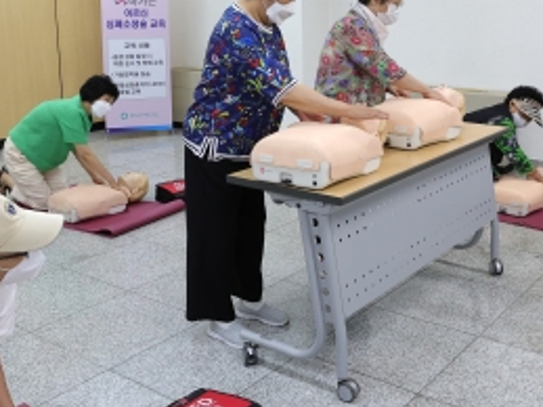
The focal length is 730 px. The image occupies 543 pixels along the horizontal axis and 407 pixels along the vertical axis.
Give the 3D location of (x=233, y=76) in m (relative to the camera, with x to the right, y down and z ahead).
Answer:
(-0.13, -0.45, 2.57)

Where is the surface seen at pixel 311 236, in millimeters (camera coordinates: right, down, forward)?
(138, 108, 2483)

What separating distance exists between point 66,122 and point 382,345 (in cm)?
238

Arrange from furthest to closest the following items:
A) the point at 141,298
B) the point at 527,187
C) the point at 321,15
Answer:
1. the point at 321,15
2. the point at 527,187
3. the point at 141,298

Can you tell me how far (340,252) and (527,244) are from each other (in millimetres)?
1865

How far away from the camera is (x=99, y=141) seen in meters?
6.94

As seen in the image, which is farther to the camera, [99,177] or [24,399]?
[99,177]

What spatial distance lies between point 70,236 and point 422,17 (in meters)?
3.24

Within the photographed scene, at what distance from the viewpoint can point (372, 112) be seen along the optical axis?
265 cm

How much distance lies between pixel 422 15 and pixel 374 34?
2.84m

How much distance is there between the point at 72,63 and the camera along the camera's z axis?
23.3 ft

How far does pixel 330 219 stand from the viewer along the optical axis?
2463mm

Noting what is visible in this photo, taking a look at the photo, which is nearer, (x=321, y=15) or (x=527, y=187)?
(x=527, y=187)

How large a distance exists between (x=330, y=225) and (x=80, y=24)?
17.5ft

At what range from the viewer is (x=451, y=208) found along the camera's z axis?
10.5 feet

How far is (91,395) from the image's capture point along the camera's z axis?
103 inches

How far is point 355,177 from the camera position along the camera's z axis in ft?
8.24

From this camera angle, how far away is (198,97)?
8.82 ft

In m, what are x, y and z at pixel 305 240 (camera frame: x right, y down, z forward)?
(0.12, 0.12, 2.50)

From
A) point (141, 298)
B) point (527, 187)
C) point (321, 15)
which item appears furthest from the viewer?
point (321, 15)

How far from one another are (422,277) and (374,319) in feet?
1.78

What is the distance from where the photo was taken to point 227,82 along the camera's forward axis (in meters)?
2.59

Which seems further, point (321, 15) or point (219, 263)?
point (321, 15)
